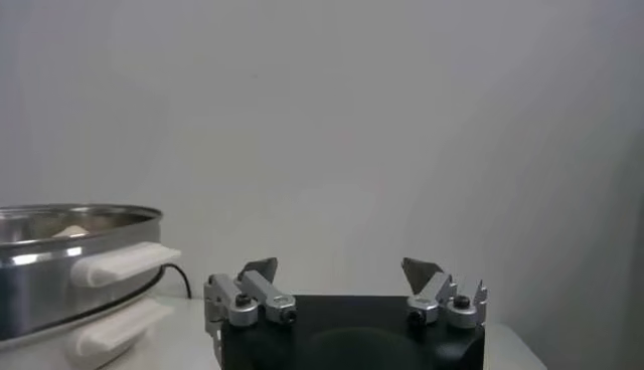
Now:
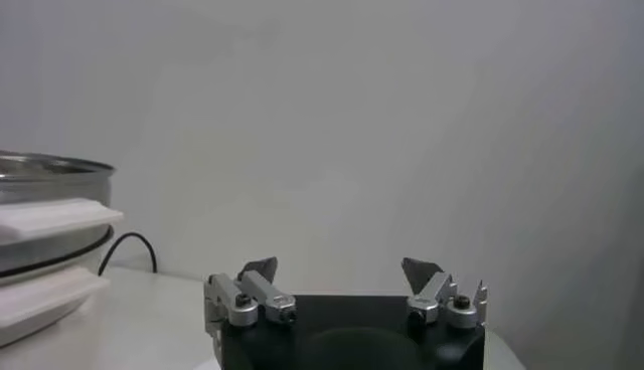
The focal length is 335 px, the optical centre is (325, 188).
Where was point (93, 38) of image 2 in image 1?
[118, 93]
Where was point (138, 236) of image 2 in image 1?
[173, 266]
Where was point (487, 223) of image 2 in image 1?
[488, 225]
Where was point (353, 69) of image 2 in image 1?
[352, 99]
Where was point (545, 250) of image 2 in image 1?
[544, 245]
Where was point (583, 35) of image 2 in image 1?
[554, 50]
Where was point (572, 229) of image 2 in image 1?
[566, 223]
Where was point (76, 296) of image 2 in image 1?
[151, 322]
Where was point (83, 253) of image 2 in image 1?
[149, 287]
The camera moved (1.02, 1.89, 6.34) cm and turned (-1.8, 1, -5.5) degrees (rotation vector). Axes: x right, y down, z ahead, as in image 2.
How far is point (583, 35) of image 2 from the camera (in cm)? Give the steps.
Match in image 1: (554, 50)
Lens distortion: small
Corrected for the turn = (554, 50) rotated by (1.8, -1, 5.5) degrees = (561, 62)
Disparity in y = 62 - 35 = 27 px
Pixels from centre = 62 - 188 = -126 px
Depth = (focal length * move down - pixels from centre * move ahead) / disparity = (335 * 1.89 - (-126) * 6.34) / 27 = (633.15 - (-798.84)) / 27 = 1431.99 / 27 = 53.0 cm
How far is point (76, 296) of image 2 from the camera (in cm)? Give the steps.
Match in image 1: (151, 322)
Lens distortion: small
Corrected for the turn = (151, 322) rotated by (1.8, -1, 5.5) degrees = (134, 294)
Disparity in x = 134 - 76 = 58 px
Pixels from centre = 134 - 325 = -191 px
Depth = (focal length * move right - pixels from centre * move ahead) / disparity = (335 * 1.02 - (-191) * 6.34) / 58 = (341.7 - (-1210.94)) / 58 = 1552.64 / 58 = 26.8 cm
